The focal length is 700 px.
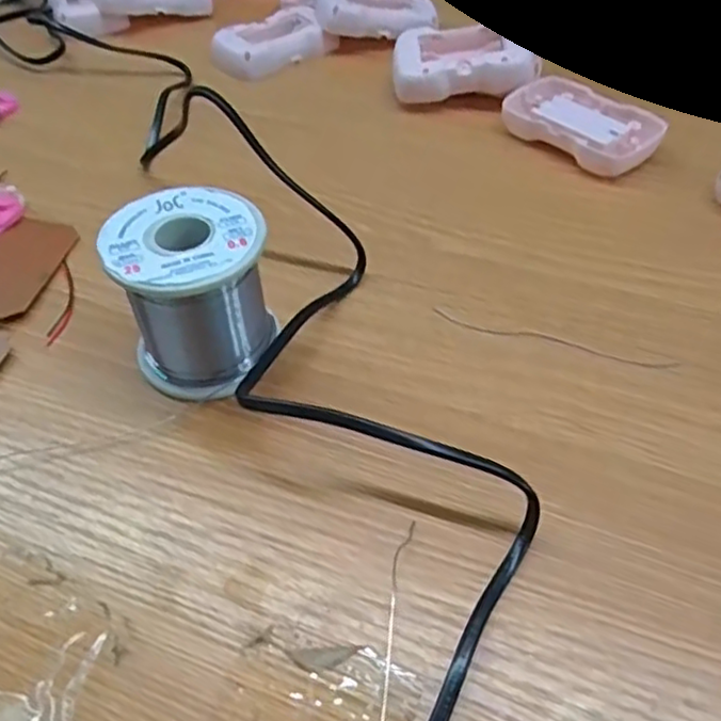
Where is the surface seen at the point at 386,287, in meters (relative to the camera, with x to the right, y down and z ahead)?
(0.013, -0.035, 0.341)

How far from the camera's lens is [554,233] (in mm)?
363

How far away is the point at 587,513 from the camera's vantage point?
0.838ft

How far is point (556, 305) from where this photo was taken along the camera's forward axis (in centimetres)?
32.6

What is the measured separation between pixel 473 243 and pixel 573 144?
0.307 feet

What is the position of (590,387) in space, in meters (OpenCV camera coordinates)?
(0.097, 0.011, 0.295)

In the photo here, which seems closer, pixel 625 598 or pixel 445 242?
pixel 625 598

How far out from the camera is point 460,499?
10.28 inches

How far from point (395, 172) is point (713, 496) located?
0.245 metres

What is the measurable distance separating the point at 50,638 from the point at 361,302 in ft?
0.618

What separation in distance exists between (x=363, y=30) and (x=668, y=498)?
0.388 meters

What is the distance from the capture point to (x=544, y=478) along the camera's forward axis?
265 millimetres

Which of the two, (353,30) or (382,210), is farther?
(353,30)

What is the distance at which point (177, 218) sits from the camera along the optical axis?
0.279m

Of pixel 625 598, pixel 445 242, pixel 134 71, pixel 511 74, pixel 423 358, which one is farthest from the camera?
pixel 134 71

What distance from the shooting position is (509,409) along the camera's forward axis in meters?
0.291

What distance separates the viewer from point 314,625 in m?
0.230

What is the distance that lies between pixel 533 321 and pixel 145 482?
0.596ft

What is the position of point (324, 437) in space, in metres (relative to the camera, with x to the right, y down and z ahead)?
(-0.014, 0.031, 0.280)

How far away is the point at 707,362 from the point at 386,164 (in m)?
0.210

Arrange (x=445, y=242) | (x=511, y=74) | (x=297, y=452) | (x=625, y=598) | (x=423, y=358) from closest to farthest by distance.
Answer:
(x=625, y=598) < (x=297, y=452) < (x=423, y=358) < (x=445, y=242) < (x=511, y=74)

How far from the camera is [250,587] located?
0.240m

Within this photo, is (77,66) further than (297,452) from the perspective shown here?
Yes
